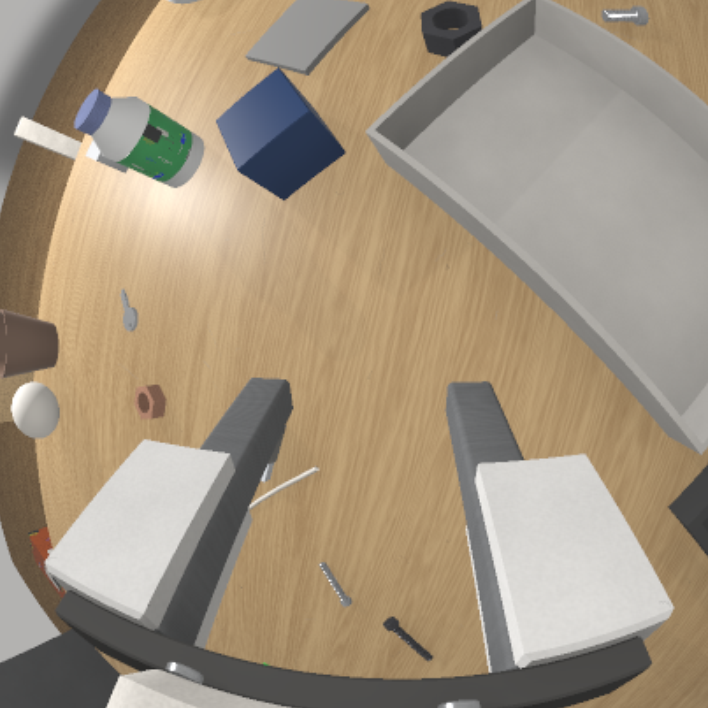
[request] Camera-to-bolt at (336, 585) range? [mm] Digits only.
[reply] 209
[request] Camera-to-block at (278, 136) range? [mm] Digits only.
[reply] 162
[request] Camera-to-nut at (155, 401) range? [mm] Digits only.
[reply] 253
